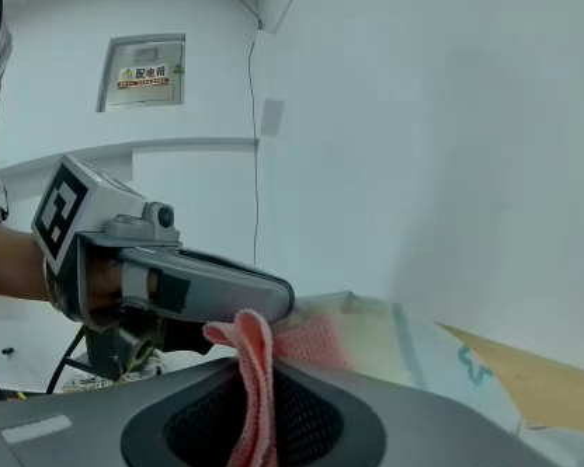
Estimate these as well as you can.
When you look at this picture and think about how far things are from the camera, which would you say is nearer, point [355, 215] or point [263, 129]?
point [355, 215]

Depth to point [237, 146], please. I need it in millimetres. No need to be exact.
1096 millimetres

Next: depth of point [267, 138] minus depth of point [420, 274]. I need it in millimetres. No need to be exact.
648 millimetres

what depth is point [230, 216] at
I need it in millimetres. No need to be exact.
1075 millimetres

Range to point [82, 112], in millimetres? No need to be exact.
698 millimetres

What's the length of the vector from point [355, 215] to point [230, 216], in millimetres? No need to be exact.
661 millimetres

Can you measure point [267, 138] to point [82, 112], in millimetres? No need to be exact.
1015 millimetres

